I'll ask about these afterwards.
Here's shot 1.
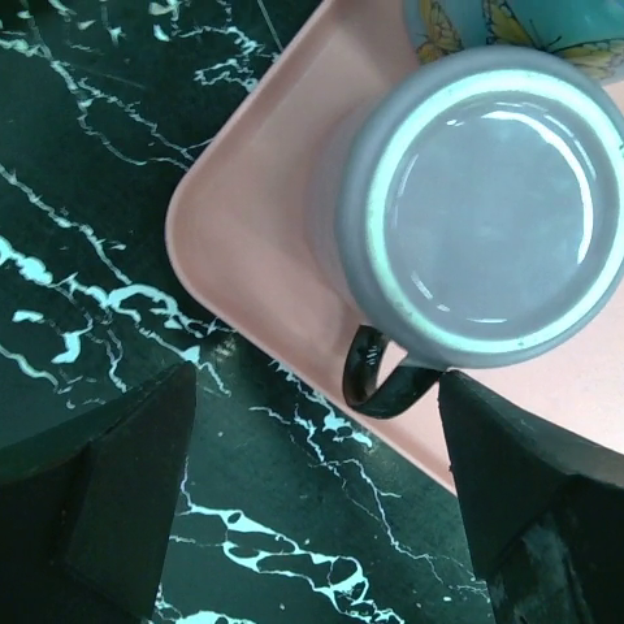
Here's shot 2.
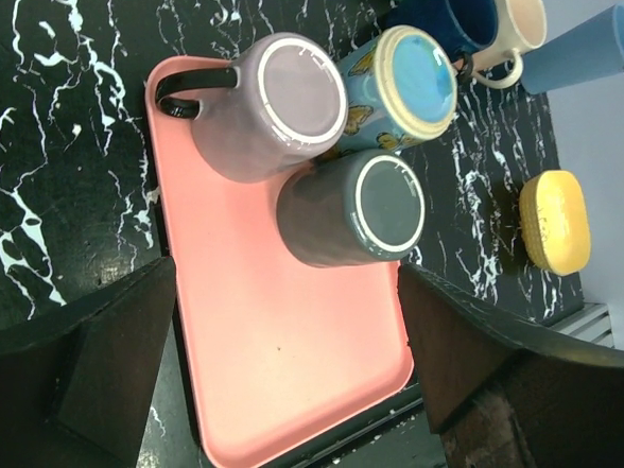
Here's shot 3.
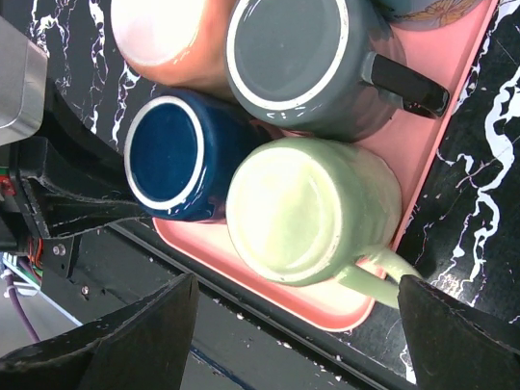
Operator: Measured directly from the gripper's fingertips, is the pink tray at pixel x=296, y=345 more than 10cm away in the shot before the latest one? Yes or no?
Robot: yes
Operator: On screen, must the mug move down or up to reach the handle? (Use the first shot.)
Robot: down
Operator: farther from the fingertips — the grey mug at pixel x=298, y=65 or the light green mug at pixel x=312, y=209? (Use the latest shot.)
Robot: the grey mug
